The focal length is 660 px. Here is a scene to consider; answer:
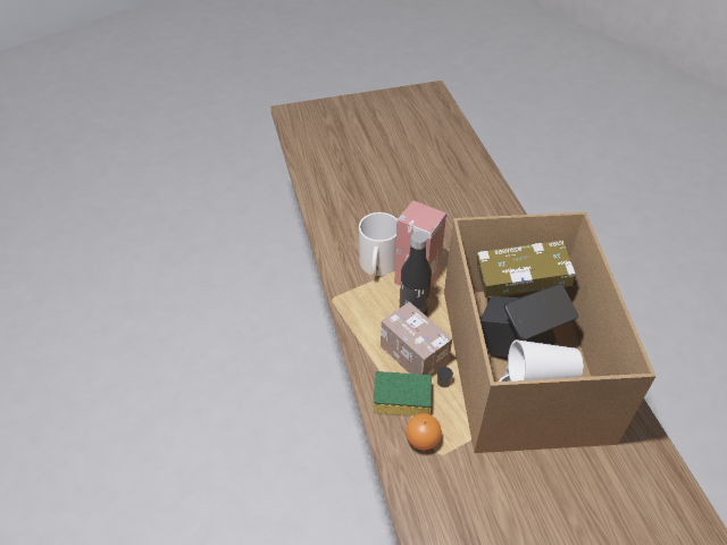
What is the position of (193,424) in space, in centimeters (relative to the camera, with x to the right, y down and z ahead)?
(-54.8, 49.0, 214.4)

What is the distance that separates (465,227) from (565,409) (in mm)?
395

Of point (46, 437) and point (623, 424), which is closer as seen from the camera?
point (623, 424)

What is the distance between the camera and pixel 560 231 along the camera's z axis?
1.316 metres

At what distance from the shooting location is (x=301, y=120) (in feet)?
6.169

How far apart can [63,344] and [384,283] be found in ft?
4.763

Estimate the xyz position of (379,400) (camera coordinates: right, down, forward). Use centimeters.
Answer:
(3.0, 23.4, 121.7)

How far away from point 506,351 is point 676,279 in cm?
157.3

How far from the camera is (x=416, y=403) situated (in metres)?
1.211

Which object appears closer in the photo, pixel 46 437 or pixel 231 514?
pixel 231 514

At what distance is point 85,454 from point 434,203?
53.15 inches

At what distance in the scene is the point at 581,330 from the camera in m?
1.332

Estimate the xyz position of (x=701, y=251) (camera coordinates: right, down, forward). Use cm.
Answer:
(135.1, -8.4, 265.3)

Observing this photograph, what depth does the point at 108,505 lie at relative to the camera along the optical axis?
1962 mm

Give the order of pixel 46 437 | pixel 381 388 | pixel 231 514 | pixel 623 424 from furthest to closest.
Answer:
pixel 46 437
pixel 231 514
pixel 381 388
pixel 623 424

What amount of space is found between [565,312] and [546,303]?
41mm

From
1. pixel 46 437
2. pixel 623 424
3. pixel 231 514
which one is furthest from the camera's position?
pixel 46 437

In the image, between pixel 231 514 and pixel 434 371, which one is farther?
pixel 231 514

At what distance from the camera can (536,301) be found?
4.012 ft

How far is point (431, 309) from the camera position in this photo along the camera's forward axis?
1411 mm

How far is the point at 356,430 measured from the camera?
6.966 feet

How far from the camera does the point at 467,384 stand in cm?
121.9

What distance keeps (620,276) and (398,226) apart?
5.070ft
